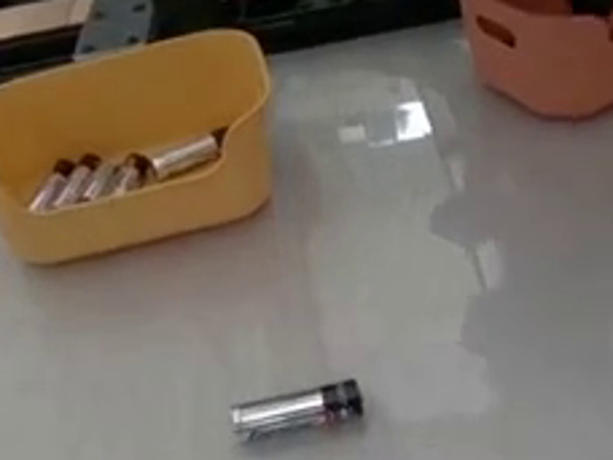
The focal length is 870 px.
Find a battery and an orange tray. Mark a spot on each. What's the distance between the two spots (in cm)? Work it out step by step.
Battery: at (315, 407), depth ≈ 32.0 cm
Orange tray: at (565, 60), depth ≈ 40.6 cm
Offset in the image plane ≈ 20.2 cm
Depth offset = 40.6 - 32.0 = 8.6 cm
Distance = √(offset in the image plane² + depth offset²) = √(20.2² + 8.6²) = 22.0 cm
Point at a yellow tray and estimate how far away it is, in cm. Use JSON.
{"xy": [149, 98], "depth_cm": 46.5}
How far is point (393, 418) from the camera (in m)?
0.325
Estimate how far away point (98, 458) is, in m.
0.342
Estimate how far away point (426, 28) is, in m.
0.540
